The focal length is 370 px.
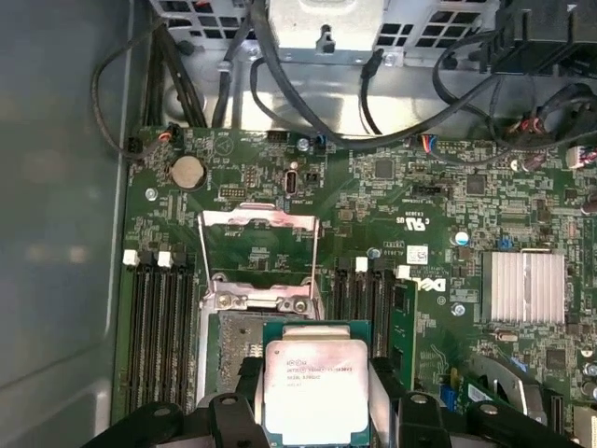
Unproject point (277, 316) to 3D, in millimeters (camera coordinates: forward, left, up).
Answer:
(224, 11, -54)

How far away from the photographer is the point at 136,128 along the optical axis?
23.7 centimetres

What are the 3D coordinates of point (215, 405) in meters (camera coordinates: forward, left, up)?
(0.104, 0.023, -0.050)

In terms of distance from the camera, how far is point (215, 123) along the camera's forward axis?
248 mm

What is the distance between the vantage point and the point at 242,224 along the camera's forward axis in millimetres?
230

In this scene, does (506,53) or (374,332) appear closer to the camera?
(506,53)

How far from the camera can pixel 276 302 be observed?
0.223 metres

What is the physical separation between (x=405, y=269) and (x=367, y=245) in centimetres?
3.0

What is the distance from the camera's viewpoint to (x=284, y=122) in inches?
9.77

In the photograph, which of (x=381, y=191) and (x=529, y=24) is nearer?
(x=529, y=24)

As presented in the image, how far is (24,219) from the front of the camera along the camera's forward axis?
151 mm

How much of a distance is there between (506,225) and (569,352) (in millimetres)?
87

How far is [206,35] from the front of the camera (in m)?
0.241

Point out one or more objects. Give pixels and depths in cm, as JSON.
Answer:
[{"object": "cpu cover", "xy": [257, 220], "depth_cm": 23.2}]

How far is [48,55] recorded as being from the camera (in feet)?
0.525

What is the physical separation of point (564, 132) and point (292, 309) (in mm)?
207

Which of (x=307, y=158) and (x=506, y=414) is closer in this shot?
(x=506, y=414)

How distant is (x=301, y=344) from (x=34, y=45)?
16.6 centimetres
